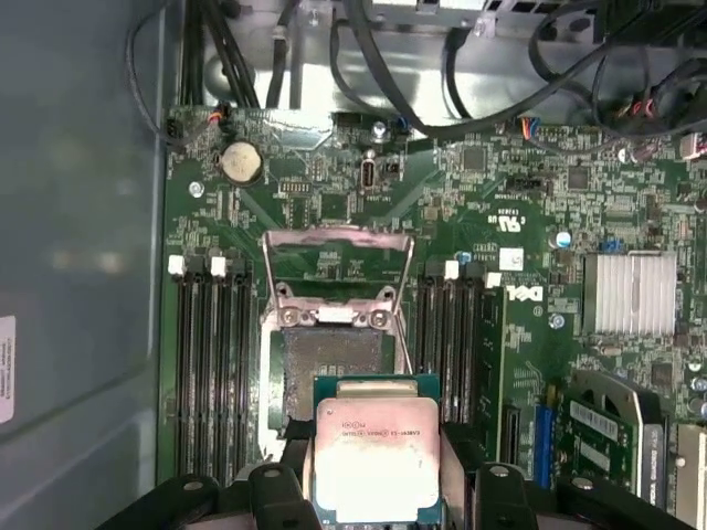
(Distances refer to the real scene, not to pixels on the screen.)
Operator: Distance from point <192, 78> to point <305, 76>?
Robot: I'd say 6.3 cm.
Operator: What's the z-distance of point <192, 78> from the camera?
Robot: Its depth is about 24.4 cm.
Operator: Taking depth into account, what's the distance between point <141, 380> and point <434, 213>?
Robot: Around 17.1 cm, point to point.
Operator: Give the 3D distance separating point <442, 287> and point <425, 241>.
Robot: Straight line: 2.6 cm.
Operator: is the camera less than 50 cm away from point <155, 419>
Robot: Yes.
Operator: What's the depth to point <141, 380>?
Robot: Close to 21.3 cm.
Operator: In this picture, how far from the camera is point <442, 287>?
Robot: About 23.0 cm.
